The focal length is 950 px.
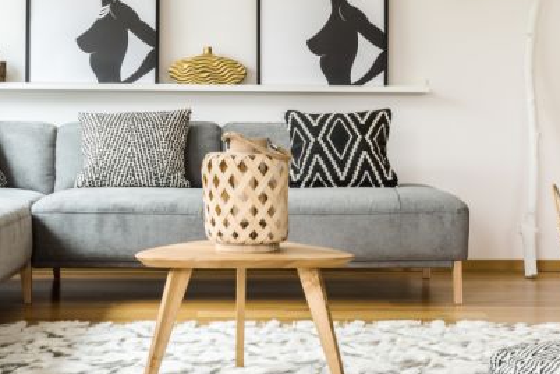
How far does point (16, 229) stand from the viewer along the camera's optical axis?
371cm

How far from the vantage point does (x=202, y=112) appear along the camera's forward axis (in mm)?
5012

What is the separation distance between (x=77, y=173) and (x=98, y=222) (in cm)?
63

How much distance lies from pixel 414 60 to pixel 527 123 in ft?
2.25

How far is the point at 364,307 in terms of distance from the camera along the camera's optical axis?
4.02 meters

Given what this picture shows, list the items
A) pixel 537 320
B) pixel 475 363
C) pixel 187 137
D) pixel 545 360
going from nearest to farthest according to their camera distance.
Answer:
pixel 545 360, pixel 475 363, pixel 537 320, pixel 187 137

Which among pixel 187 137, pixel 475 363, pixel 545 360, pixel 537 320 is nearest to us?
pixel 545 360

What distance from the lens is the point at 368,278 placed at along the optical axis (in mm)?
4806

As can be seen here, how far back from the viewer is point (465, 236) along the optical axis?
407cm

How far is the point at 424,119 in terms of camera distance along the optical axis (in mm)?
5034

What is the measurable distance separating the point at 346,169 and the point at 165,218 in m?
0.94

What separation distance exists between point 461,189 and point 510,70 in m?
0.68

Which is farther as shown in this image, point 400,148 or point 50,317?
point 400,148

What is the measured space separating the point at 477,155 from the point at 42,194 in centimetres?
225

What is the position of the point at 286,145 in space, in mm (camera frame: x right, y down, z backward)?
(31, -205, -4710)

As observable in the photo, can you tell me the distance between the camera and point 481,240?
16.6ft

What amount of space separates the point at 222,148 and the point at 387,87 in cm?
93

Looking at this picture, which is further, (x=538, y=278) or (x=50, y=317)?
(x=538, y=278)

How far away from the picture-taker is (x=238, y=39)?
4.99m

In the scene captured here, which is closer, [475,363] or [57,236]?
[475,363]

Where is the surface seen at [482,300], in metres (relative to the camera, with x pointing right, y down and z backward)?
(0.90, 0.50, -4.21)

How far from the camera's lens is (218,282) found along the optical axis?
15.3 ft

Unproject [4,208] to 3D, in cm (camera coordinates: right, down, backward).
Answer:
(-106, 8, -367)
